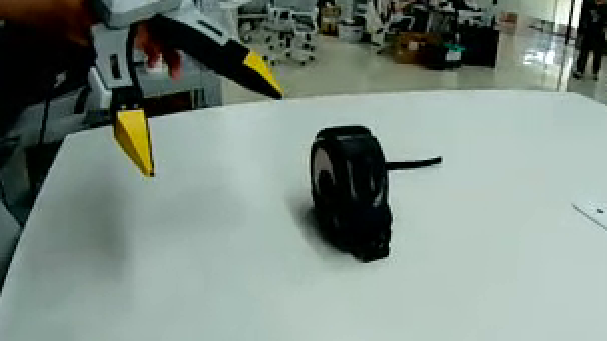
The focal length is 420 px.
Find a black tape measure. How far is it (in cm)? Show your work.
Position in the image: (351, 169)
Opposite edges: (329, 240), (380, 144)
Span in the image = √((380 − 329)² + (240 − 144)²) = 109 px
Actual span ≈ 8.9 cm
Depth = focal length × actual span / span in the image = 420 × 8.9 / 109 = 34.3 cm
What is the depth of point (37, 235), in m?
0.324
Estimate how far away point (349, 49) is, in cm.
512.4
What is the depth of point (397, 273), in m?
0.326
